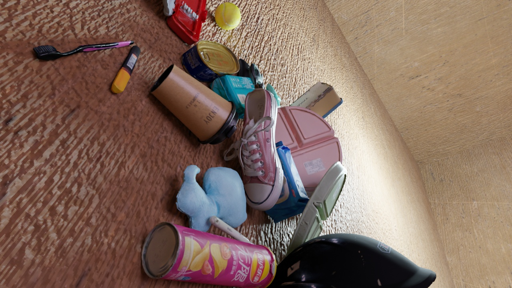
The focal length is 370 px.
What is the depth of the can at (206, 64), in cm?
77.0
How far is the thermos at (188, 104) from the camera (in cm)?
62.7
